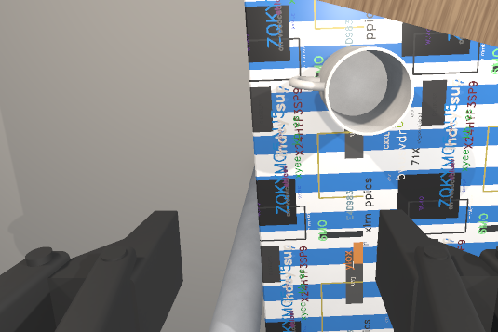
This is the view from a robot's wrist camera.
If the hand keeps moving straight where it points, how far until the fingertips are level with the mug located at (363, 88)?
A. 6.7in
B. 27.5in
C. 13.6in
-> C. 13.6in
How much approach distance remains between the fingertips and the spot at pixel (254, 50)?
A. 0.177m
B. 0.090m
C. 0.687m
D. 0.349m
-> D. 0.349m
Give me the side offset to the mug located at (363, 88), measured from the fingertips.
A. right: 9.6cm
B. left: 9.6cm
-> A. right: 9.6cm
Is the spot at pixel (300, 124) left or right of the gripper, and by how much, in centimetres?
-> Right: 1.7cm.
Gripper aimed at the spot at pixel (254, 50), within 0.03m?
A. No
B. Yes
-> A. No
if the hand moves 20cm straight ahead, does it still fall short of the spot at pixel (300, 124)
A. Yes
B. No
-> A. Yes
